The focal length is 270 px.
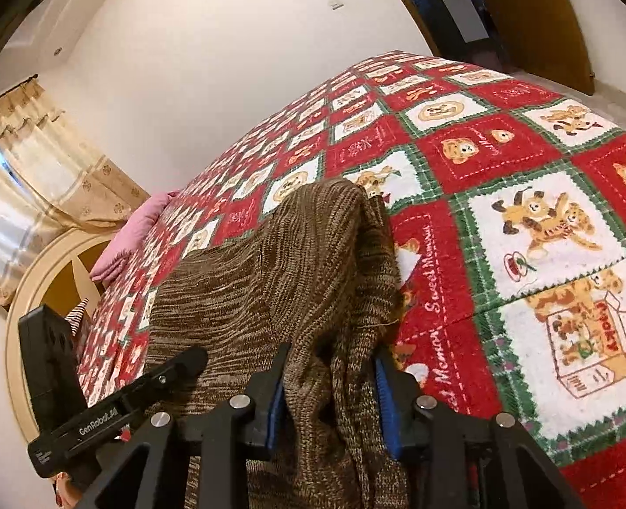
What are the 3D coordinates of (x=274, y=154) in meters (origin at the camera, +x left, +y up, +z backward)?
(0.074, 0.190, -0.486)

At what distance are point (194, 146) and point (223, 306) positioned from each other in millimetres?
2162

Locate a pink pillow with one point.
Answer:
(130, 238)

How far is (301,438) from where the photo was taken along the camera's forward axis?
80 mm

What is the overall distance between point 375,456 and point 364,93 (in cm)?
53.1

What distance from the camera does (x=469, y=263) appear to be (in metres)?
0.115

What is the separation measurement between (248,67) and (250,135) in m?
1.150

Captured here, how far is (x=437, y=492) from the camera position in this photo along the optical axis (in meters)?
0.035

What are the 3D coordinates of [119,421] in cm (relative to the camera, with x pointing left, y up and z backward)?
(11.4, -9.1, -10.2)

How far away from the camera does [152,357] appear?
0.188 metres

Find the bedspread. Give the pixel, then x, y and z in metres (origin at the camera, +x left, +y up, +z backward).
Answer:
(525, 198), at (-0.118, 0.035, -0.115)

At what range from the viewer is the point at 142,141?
175.5 centimetres

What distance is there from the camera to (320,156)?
0.328m

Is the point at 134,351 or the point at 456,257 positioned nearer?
the point at 456,257

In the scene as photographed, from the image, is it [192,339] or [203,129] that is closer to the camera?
[192,339]

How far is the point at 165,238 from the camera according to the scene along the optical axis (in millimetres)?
730

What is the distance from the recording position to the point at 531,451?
0.128ft

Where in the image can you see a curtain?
(43, 172)

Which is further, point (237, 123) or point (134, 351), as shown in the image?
point (237, 123)

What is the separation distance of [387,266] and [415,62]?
22.31 inches
